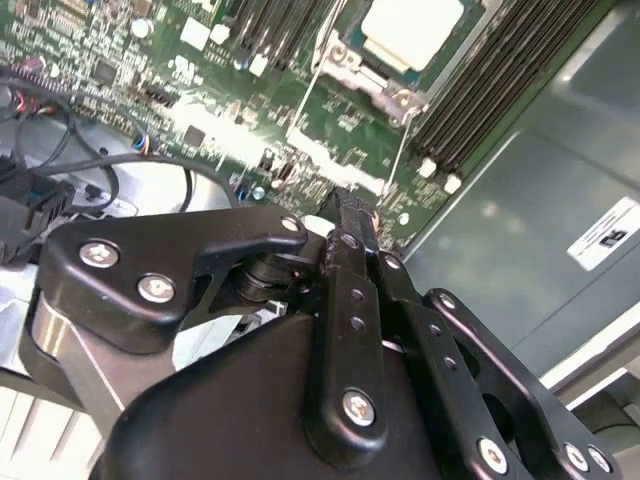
sensor-to-cpu cover at (351, 62) distance (inches) ... 8.7
sensor-to-surface at (74, 147) distance (inches) ... 9.5
sensor-to-surface at (82, 311) distance (inches) ... 2.5
sensor-to-surface at (543, 23) distance (inches) ... 8.4
sensor-to-surface at (387, 409) distance (inches) ... 2.5
sensor-to-surface at (245, 230) distance (inches) ... 4.0
